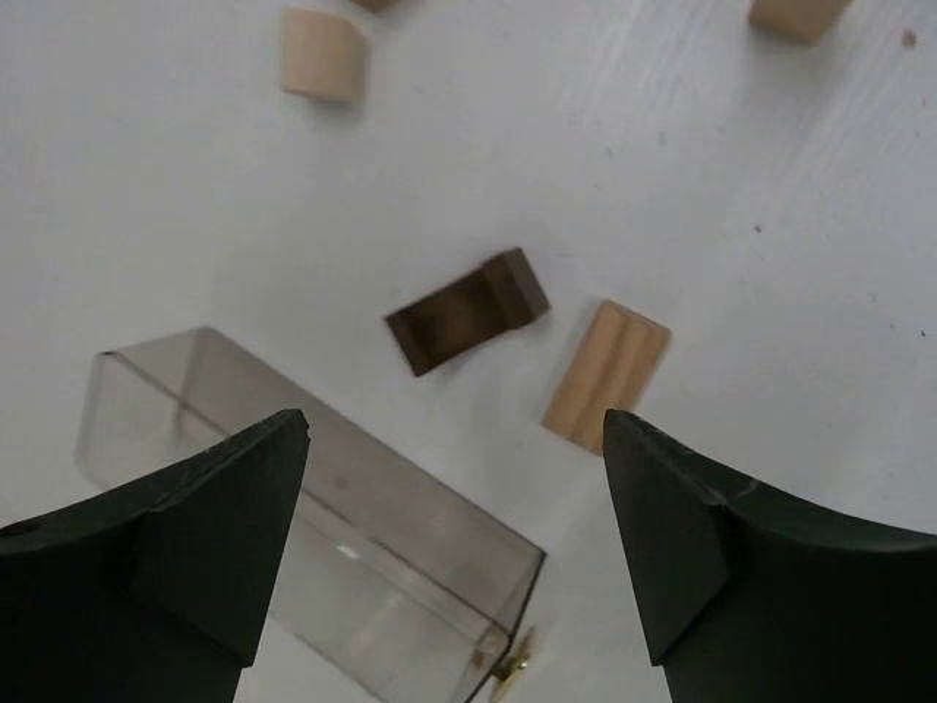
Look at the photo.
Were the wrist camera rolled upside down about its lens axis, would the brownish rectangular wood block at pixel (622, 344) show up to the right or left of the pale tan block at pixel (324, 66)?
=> Left.
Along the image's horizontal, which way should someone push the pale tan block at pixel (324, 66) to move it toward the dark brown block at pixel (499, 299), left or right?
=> Right.
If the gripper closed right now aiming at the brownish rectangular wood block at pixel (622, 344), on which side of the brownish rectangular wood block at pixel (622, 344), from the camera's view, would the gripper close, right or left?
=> Left.
